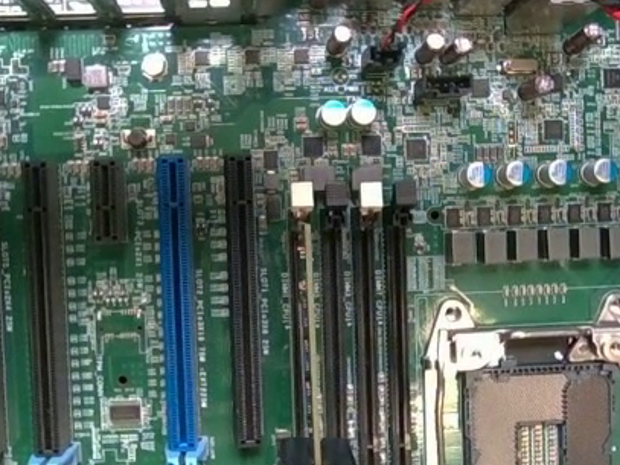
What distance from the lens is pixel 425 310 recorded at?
0.198 m

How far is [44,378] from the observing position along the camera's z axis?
18.3 centimetres

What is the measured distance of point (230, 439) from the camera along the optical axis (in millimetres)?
192

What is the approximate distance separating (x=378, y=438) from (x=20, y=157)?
0.478 feet

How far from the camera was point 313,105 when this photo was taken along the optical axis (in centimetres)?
19.4

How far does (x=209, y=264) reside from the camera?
191 mm

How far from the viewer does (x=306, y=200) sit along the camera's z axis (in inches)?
6.83

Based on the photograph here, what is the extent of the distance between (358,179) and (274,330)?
0.180 ft

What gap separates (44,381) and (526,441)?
15.7cm

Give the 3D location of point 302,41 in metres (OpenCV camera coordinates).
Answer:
(-0.003, -0.061, 0.193)

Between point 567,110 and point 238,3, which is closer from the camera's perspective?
point 238,3

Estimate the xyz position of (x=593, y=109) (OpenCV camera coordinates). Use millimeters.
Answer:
(94, -41, 203)

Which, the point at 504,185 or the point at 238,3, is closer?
the point at 238,3

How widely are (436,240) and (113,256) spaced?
0.104m

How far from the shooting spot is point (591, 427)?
0.666ft

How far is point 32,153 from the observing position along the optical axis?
0.605 ft

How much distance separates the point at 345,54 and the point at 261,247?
0.068 meters

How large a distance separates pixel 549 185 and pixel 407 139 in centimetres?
4.8

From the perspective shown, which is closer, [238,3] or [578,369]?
[238,3]

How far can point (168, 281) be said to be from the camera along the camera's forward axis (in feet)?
0.607

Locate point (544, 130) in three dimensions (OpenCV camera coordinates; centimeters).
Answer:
(7.7, -3.4, 20.2)
